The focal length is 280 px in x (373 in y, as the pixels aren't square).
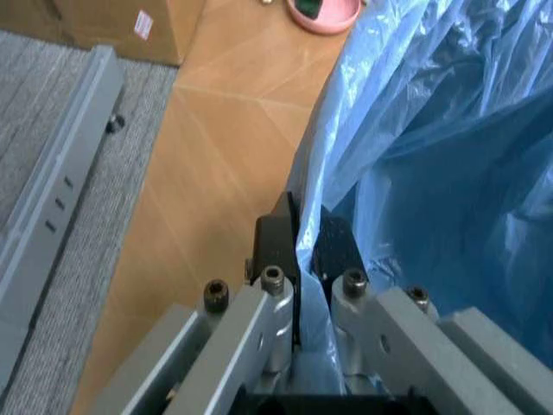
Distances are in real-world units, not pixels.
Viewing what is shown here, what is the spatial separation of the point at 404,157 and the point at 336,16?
0.676m

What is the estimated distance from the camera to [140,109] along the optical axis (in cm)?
61.5

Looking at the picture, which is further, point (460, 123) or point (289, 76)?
point (289, 76)

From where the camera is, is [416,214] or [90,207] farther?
[90,207]

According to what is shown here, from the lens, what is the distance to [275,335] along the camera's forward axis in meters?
0.092

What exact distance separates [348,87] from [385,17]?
0.035 m

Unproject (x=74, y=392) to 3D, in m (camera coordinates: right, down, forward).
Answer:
(-0.296, 0.202, 0.405)

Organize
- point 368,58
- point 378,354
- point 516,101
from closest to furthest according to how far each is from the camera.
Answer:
point 378,354 → point 368,58 → point 516,101

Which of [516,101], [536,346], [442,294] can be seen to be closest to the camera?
[516,101]

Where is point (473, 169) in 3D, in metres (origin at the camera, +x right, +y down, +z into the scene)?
(0.148, -0.022, 0.209)

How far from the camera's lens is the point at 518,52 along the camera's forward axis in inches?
6.30

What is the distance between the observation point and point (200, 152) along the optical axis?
0.585 metres

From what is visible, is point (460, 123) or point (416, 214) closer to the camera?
point (460, 123)

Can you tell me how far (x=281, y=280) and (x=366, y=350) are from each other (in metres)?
0.031

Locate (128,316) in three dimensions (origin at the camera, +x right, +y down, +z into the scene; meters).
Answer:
(-0.241, 0.132, 0.453)

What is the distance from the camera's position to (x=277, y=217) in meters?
0.120

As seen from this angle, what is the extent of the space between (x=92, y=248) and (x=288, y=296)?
516 millimetres

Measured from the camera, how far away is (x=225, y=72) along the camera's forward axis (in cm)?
67.7

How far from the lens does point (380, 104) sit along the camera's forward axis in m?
0.169

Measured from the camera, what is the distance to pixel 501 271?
8.60 inches

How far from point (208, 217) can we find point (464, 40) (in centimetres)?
45.0

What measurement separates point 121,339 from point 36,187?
0.215 metres

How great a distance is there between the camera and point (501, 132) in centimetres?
18.6
